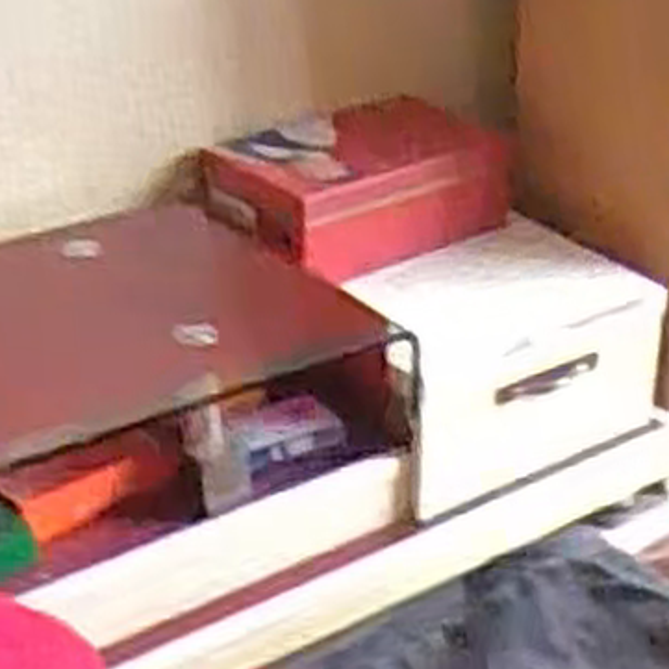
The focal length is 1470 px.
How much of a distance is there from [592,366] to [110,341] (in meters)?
0.530

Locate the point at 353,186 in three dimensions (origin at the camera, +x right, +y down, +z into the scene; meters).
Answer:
(0.022, -0.166, 1.657)

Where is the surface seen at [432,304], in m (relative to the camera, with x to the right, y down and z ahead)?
(0.105, -0.032, 1.568)

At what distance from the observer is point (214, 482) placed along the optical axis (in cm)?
153.0

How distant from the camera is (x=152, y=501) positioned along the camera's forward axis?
1.532 m

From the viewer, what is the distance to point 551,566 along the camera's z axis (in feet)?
2.205

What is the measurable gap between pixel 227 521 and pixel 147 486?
8.9 centimetres

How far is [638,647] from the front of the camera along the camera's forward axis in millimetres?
652

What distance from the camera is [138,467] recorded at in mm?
1491

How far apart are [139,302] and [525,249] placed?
1.569 feet

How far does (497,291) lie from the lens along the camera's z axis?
161.9 centimetres

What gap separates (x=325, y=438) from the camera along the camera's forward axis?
152.9 centimetres

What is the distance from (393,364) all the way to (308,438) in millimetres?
125

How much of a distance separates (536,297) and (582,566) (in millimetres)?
977

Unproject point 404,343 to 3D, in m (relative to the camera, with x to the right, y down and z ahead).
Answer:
(0.070, 0.009, 1.448)

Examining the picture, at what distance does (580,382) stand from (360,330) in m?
0.309

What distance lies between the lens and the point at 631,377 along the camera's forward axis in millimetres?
1669

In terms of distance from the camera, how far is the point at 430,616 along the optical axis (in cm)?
64.5
